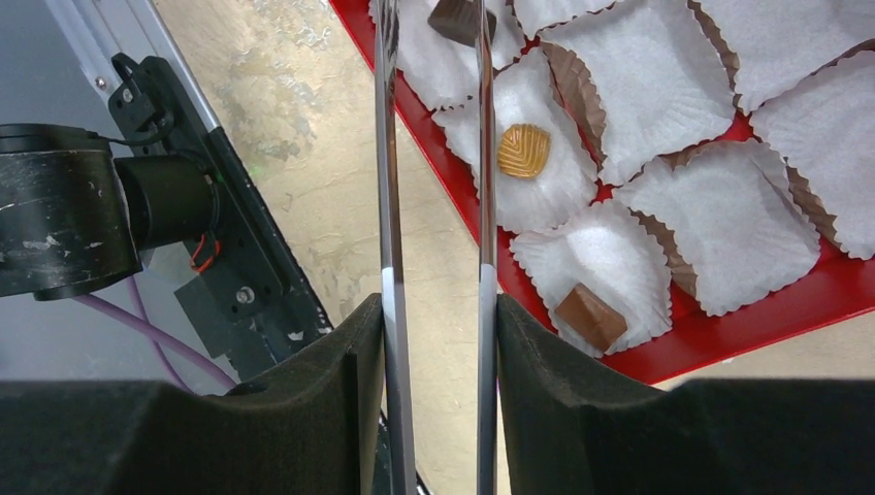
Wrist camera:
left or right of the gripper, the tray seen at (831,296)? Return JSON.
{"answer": "right"}
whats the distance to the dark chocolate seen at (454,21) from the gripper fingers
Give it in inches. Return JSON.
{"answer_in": 6.4}
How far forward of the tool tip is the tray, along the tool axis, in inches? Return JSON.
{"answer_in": 0.7}
